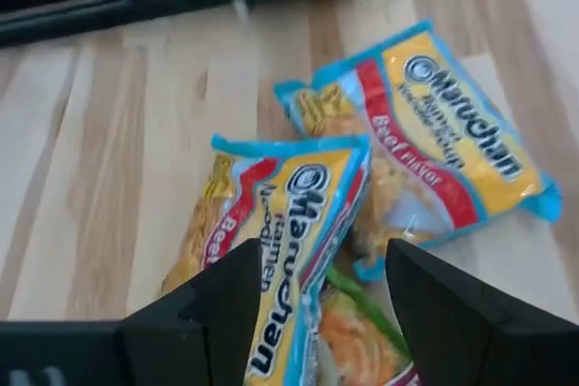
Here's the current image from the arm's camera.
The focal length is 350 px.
Please report the left/right offset of the green-edged packet near (349,315) from the gripper.
=> right: 1.7 cm
How much approach distance remains between the fingertips and the green-edged packet near (349,315)?
=> about 3.9 cm
Give the up/down error between the gripper's forward axis and the green-edged packet near (349,315), measured in the wrist camera view.
=> down: 5.6 cm
